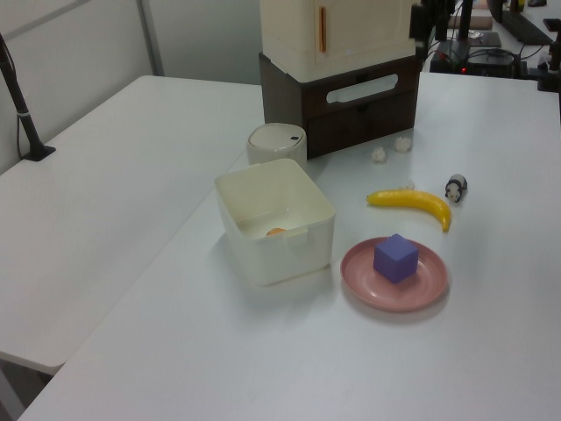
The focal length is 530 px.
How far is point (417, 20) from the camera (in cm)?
93.2
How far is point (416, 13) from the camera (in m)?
0.927
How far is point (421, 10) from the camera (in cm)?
92.1
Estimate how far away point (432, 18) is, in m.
0.951
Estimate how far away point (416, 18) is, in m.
0.933
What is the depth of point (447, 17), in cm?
101.2
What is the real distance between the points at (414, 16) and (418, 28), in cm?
3.7
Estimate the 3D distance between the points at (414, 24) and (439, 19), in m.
0.120
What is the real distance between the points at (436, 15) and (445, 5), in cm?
3.9
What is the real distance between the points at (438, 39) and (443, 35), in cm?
1.3
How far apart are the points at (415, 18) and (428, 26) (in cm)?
3.6
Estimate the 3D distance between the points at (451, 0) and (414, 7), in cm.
13.1
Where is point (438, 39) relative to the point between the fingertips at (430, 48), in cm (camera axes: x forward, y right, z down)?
2.7, 2.3, -2.5
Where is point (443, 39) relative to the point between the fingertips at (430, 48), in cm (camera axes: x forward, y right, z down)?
2.1, 3.0, -2.5
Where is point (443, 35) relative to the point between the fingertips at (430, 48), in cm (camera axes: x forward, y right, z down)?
1.7, 2.9, -3.1
